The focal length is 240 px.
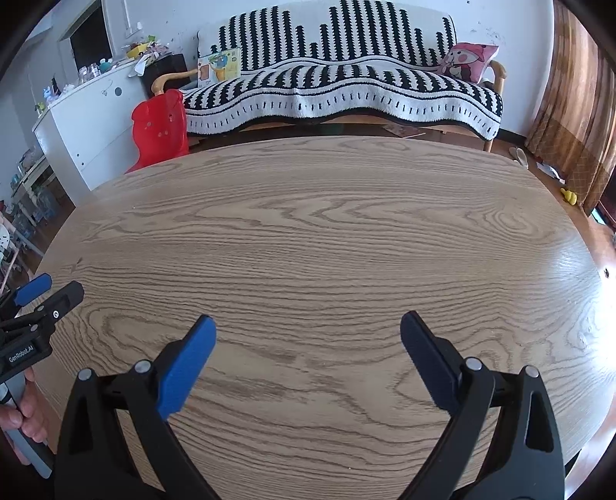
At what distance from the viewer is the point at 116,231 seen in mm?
300

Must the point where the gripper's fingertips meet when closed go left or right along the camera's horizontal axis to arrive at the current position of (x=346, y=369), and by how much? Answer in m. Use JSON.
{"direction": "right", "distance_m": 0.026}

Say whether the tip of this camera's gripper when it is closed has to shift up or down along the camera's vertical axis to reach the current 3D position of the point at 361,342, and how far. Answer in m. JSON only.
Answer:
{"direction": "down", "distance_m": 0.032}

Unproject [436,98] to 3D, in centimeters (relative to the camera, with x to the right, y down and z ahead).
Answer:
(48.9, -59.2, 66.3)

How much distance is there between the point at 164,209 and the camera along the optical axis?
308 millimetres

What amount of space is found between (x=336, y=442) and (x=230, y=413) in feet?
0.264

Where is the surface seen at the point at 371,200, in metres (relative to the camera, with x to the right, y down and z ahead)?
(0.073, -0.061, 0.265)

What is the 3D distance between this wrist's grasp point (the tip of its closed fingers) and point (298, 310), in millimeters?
64

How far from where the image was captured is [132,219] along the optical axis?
31.0cm

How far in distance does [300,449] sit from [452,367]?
0.125 meters

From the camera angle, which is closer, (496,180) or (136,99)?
(496,180)

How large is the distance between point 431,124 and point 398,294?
888 mm

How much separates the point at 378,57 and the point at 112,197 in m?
1.348

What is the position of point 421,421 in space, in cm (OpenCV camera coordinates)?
(8.0, 12.0, 12.2)

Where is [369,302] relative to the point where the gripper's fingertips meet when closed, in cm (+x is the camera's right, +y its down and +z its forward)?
(4.9, 0.5, 5.9)

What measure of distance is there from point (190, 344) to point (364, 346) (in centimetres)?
12.8

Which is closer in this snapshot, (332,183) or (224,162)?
(332,183)

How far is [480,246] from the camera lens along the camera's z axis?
0.208 meters

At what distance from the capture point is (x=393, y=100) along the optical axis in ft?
2.311

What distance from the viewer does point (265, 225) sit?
0.846ft

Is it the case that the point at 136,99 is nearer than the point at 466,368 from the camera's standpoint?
No

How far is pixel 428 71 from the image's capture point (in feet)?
2.930

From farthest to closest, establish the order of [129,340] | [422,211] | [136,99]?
[136,99]
[422,211]
[129,340]

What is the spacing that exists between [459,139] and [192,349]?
1391 millimetres

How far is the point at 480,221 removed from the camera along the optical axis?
22.9cm

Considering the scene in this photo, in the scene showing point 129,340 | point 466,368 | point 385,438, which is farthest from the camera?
point 129,340

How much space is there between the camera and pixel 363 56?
92.4 cm
